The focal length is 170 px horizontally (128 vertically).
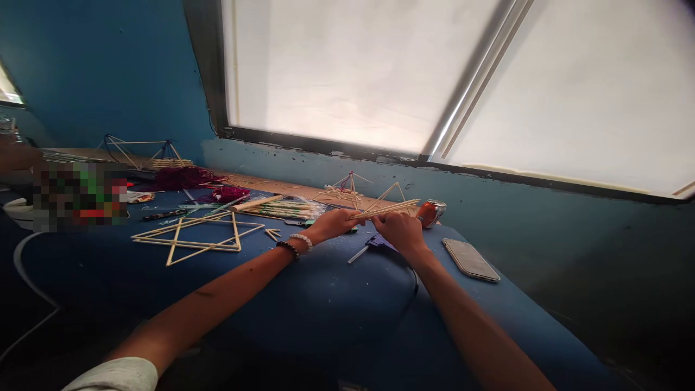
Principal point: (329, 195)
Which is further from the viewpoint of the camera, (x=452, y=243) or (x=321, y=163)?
(x=321, y=163)

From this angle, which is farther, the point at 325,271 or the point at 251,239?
the point at 251,239

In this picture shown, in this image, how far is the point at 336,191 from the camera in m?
0.62

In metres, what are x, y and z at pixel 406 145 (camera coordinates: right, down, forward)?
(0.324, -0.278, 0.726)

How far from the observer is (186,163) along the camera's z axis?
75.3 cm

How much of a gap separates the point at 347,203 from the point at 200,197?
1.658 feet

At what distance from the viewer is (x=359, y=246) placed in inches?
16.05

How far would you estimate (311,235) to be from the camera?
0.33 m

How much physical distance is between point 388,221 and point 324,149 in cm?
58.2

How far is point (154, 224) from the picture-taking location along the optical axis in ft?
1.28

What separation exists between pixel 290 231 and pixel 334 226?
15.0 centimetres

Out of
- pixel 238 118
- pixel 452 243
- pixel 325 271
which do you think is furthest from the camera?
pixel 238 118

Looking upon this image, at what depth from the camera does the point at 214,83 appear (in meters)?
0.73

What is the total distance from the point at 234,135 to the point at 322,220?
0.79 m

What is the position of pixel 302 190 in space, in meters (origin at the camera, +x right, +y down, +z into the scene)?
(-0.125, -0.033, 0.788)

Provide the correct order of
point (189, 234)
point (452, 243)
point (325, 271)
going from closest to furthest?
1. point (325, 271)
2. point (189, 234)
3. point (452, 243)

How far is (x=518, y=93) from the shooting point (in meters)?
0.59

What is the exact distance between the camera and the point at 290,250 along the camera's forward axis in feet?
0.97

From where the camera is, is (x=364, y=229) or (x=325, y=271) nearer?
(x=325, y=271)

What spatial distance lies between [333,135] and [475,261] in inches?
28.92

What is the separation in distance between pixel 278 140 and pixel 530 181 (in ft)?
3.69

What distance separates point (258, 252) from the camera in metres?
0.34

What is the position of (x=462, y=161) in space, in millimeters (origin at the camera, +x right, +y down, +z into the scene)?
(559, -188, 726)
